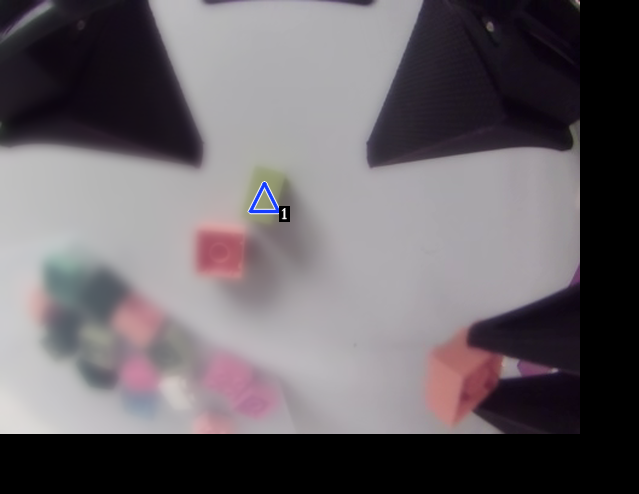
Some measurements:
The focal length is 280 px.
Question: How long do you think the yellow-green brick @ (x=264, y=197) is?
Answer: approximately 0.031 m

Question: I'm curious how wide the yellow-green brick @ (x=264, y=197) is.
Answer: approximately 0.018 m

